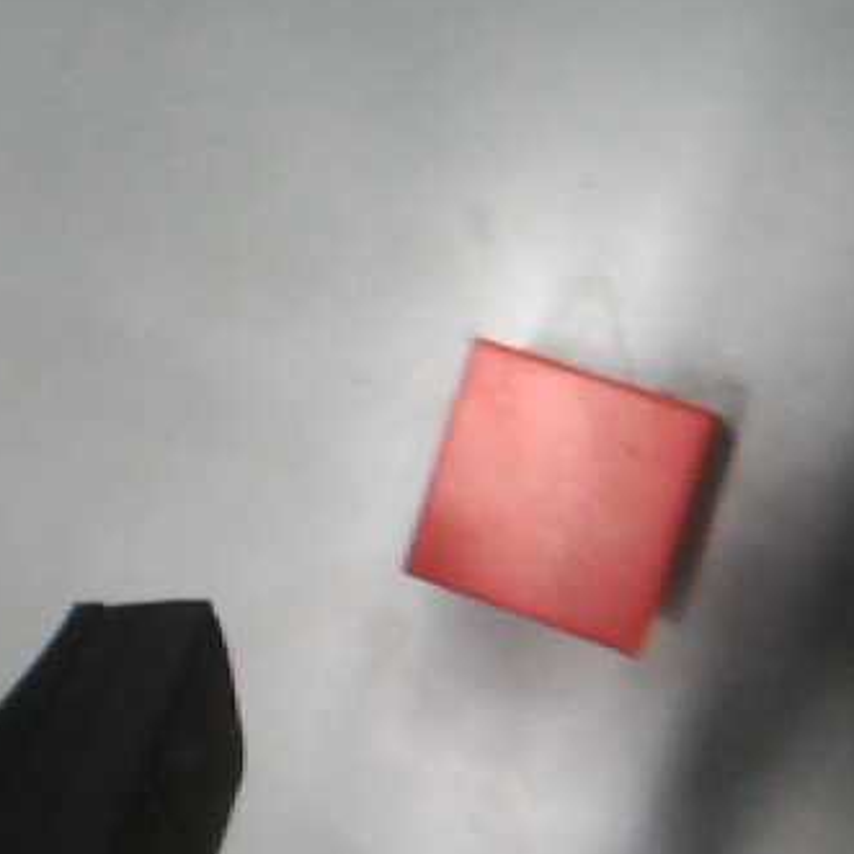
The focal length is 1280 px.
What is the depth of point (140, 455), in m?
0.237
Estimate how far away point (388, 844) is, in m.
0.222
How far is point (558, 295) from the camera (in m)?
0.222
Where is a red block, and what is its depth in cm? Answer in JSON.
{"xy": [568, 470], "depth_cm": 17.5}
